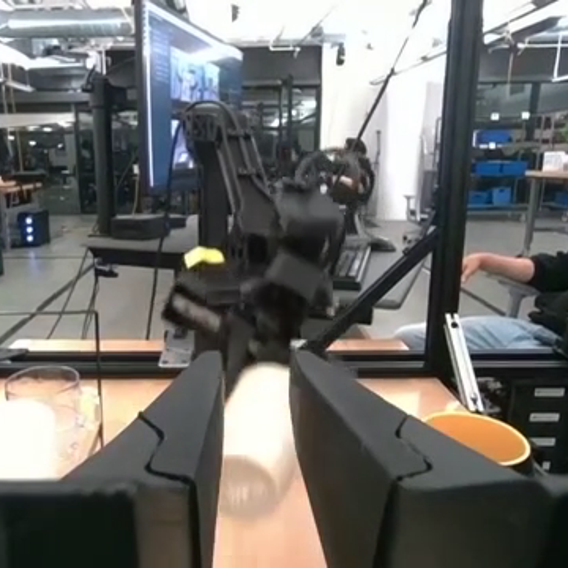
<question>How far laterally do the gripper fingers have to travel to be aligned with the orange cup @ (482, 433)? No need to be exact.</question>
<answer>Right 9 inches</answer>
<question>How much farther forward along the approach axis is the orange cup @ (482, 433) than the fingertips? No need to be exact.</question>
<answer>11 inches</answer>
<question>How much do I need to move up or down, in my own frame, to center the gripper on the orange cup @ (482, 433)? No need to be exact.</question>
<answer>Down 9 inches</answer>
